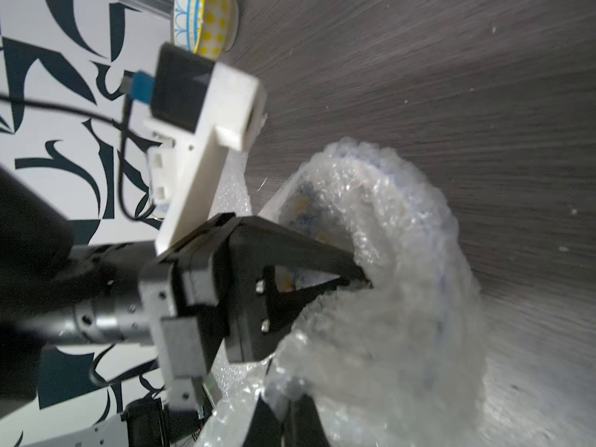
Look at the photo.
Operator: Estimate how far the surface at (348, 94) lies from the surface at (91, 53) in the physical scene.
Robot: About 64.6 centimeters.
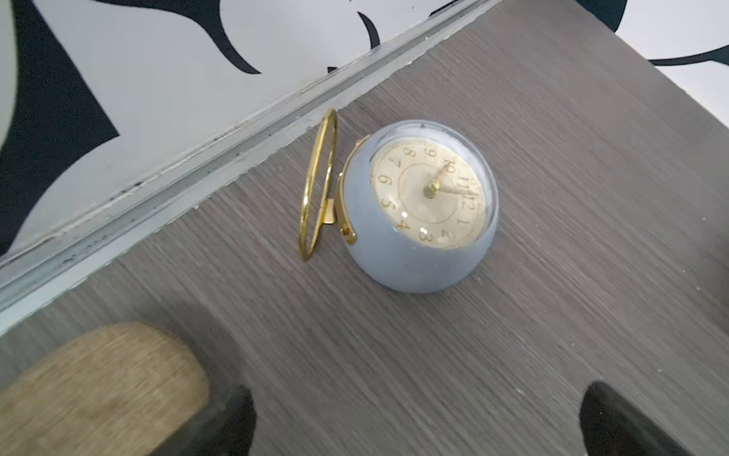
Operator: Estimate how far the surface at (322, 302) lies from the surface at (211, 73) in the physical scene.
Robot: About 16.7 centimeters.
